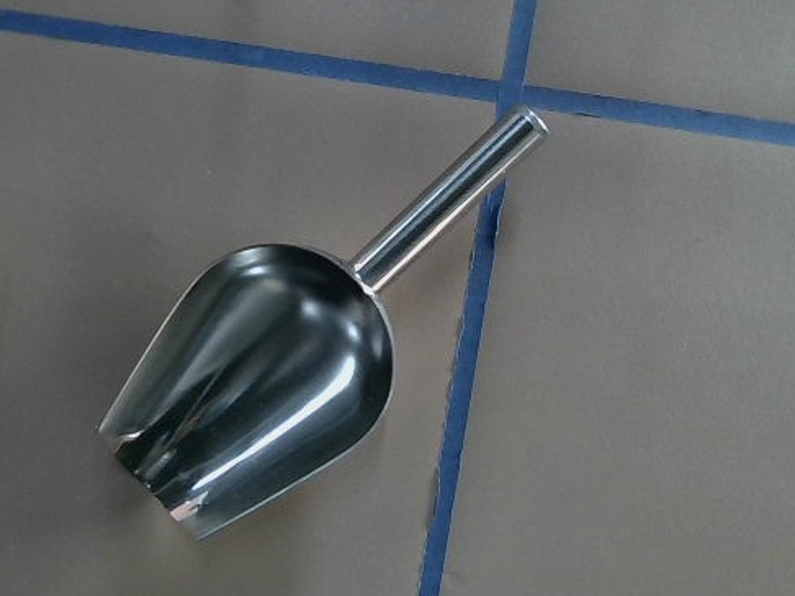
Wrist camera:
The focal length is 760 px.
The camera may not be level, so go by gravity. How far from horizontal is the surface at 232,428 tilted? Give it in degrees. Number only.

8

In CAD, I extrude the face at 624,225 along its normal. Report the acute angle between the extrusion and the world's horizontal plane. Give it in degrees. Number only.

90

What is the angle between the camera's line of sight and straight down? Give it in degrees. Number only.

1

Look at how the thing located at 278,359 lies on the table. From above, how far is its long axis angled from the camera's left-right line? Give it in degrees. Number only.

47

